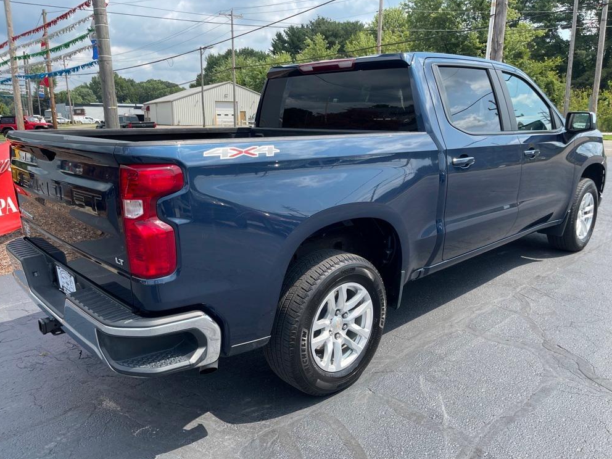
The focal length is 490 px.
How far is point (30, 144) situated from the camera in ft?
9.21

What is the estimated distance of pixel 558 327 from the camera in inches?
147

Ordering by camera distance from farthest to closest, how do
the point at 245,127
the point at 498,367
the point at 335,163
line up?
the point at 245,127 → the point at 498,367 → the point at 335,163

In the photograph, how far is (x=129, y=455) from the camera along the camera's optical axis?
242 centimetres

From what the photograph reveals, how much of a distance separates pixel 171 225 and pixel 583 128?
4390 mm

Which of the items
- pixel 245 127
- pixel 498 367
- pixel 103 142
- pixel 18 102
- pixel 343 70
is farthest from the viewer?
pixel 18 102

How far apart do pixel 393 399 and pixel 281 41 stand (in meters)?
81.7

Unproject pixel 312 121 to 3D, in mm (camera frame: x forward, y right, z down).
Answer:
(4143, 55, -910)

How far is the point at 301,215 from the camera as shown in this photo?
250 cm

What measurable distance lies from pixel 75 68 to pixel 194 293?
9.53 metres

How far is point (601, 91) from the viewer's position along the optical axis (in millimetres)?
42634

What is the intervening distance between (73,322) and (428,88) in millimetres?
2623

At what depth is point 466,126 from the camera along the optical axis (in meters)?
3.61

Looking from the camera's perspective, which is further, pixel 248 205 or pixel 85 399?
pixel 85 399

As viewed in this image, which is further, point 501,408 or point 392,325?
point 392,325

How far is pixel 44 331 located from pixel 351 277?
1800mm

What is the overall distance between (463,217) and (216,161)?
7.03 ft

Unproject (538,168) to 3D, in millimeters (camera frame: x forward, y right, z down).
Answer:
(4353, 2074, -547)

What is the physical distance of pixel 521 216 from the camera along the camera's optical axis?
4316 millimetres

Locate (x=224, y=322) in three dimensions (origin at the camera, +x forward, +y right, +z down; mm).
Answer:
(2364, -390, 450)

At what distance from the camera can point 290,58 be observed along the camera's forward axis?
6074cm

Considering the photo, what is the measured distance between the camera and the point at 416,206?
3.18 metres
